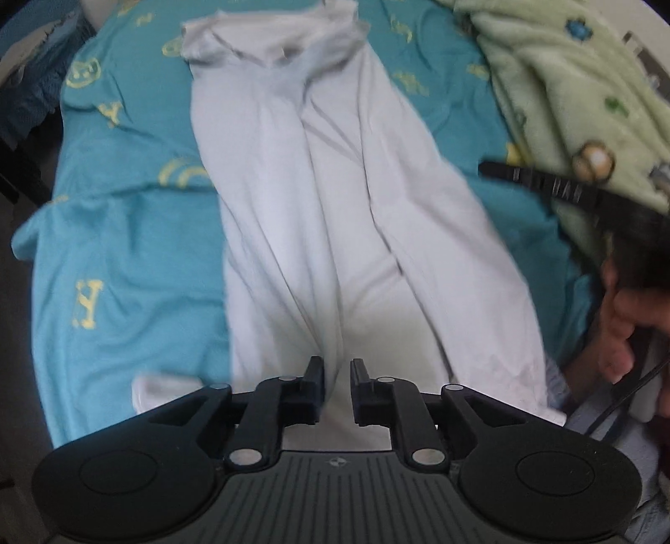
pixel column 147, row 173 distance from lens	10.1 in
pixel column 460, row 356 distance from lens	8.8 in
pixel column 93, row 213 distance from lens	9.0 in
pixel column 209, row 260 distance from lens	9.7 in
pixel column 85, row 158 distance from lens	10.4 in
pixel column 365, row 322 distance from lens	9.4 in
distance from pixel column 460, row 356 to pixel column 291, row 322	5.1 in
